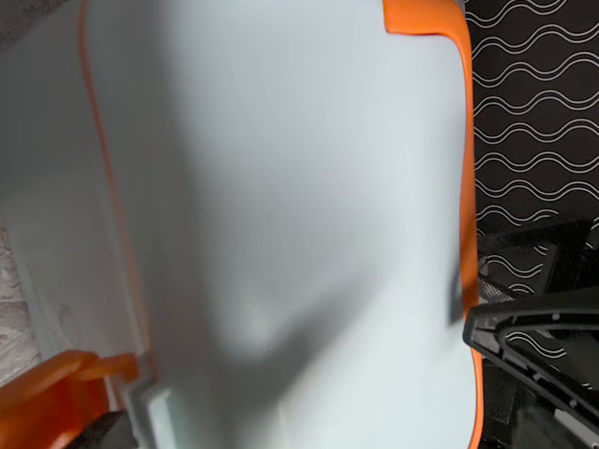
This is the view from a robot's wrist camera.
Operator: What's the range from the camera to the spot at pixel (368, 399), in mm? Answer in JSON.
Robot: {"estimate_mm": 131}
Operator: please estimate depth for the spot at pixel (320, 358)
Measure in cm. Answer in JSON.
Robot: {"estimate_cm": 11.3}
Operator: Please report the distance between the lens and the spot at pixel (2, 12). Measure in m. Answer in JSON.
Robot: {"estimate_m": 0.177}
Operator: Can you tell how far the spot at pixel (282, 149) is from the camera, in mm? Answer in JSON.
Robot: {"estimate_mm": 95}
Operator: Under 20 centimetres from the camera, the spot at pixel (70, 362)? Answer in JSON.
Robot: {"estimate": true}
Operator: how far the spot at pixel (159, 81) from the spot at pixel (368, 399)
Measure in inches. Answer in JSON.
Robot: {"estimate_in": 4.2}
